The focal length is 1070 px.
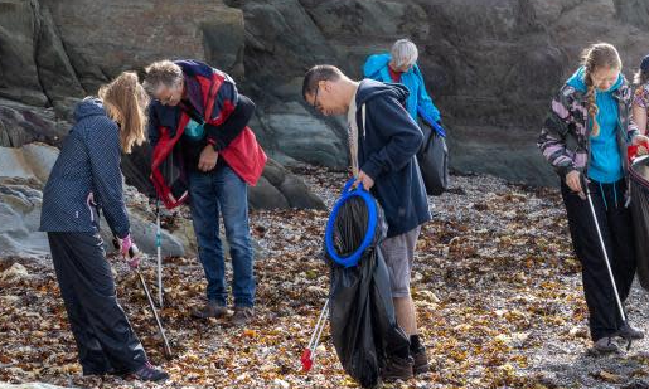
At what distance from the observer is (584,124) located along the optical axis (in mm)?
7132

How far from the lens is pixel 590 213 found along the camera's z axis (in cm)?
718

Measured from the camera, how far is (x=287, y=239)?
11588 millimetres

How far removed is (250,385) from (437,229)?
20.2 feet

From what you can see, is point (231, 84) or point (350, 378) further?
point (231, 84)

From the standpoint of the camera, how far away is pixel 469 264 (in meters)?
10.6

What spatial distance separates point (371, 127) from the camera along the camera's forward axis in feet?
20.5

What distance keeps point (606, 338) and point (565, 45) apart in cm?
1318

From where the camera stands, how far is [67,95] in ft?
50.1

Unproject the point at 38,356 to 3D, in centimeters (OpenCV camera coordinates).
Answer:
(-196, 111, 723)

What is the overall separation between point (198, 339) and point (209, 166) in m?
1.26

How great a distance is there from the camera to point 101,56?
16.2m

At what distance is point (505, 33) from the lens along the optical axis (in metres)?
18.7

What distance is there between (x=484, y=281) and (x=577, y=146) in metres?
2.95

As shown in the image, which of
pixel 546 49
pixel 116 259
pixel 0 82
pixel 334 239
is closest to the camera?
pixel 334 239

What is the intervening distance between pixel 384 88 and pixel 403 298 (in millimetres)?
1286

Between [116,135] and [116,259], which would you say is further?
[116,259]

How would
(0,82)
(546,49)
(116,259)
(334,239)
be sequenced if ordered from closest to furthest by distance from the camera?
(334,239) < (116,259) < (0,82) < (546,49)

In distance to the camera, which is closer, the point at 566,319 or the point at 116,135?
the point at 116,135

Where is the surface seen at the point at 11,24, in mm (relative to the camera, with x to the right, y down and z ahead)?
(-4431, -2411, 15117)

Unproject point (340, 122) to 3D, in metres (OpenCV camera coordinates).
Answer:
(0.26, -1.15, 17.15)

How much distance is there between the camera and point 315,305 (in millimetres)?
8893

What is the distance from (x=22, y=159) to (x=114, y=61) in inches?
190
